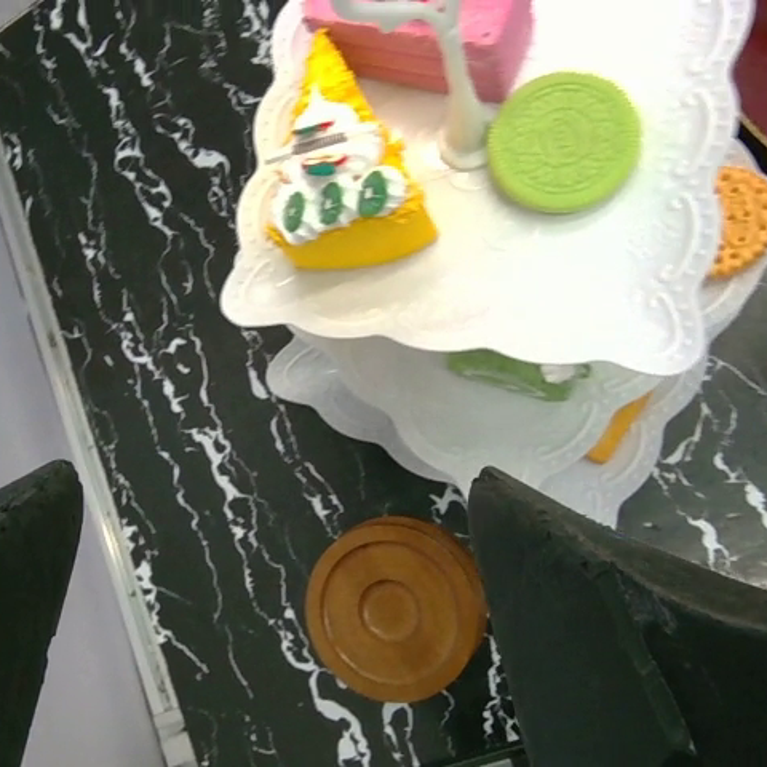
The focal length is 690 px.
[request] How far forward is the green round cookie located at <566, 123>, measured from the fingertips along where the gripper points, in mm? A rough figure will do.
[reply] 111 millimetres more.
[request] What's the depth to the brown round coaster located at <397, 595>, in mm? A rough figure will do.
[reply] About 439 millimetres from the camera.
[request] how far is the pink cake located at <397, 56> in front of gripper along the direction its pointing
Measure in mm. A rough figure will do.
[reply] 137 millimetres in the pointing direction.
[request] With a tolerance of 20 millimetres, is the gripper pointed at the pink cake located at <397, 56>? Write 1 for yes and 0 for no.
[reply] 0
